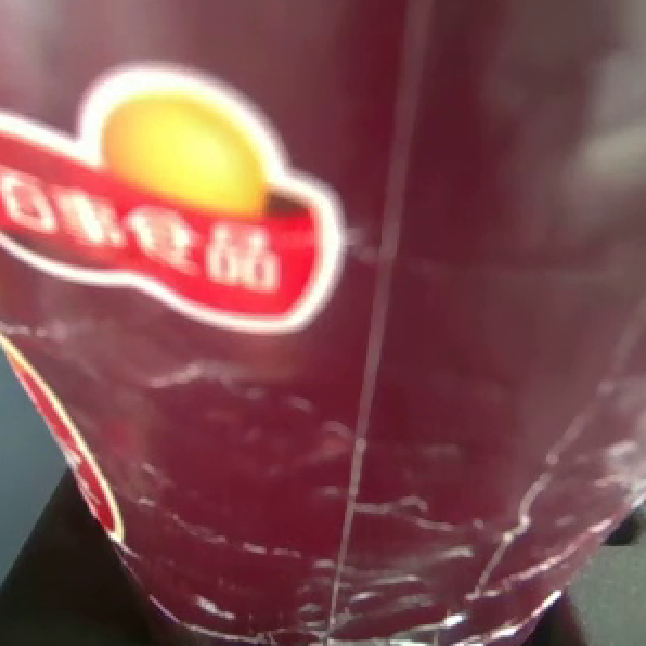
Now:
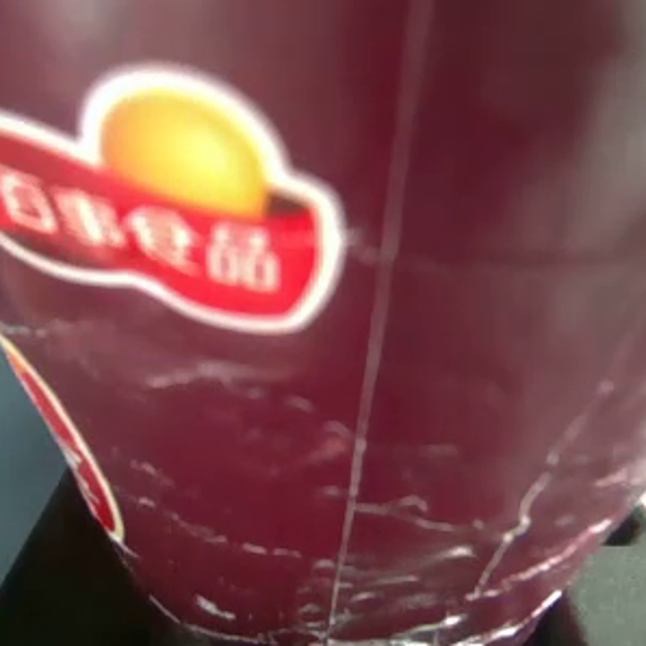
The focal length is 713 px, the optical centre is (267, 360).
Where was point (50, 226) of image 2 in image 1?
on the gripper
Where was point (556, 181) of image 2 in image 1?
on the gripper
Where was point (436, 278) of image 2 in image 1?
on the gripper
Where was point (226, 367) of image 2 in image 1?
on the gripper
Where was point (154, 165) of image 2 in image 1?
moved
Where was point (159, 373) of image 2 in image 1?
on the gripper
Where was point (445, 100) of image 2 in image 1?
on the gripper
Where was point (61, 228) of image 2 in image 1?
on the gripper
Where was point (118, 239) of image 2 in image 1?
on the gripper
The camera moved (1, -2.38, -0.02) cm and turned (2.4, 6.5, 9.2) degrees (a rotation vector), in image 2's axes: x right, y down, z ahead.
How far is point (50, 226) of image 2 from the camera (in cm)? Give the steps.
In image 1: it moves with the camera, so can't triangulate
Depth ≈ 3.7 cm
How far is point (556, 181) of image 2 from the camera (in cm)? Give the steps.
In image 1: it moves with the camera, so can't triangulate
Depth ≈ 3.1 cm
